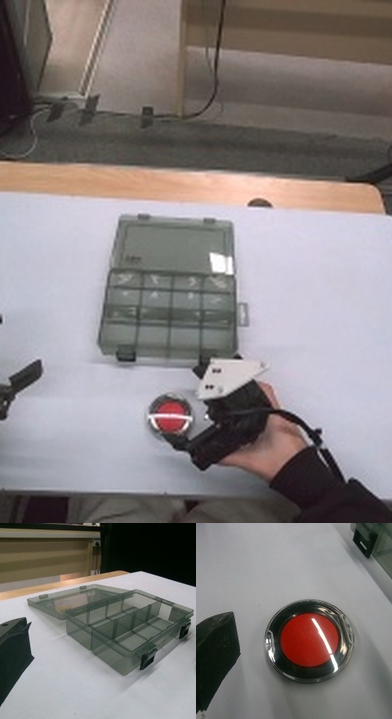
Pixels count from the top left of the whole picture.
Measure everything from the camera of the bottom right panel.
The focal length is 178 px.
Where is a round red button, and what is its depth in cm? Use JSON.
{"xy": [309, 640], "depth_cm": 12.3}
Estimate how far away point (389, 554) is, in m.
0.143
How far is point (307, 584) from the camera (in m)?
0.155
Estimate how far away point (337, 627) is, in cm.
12.8
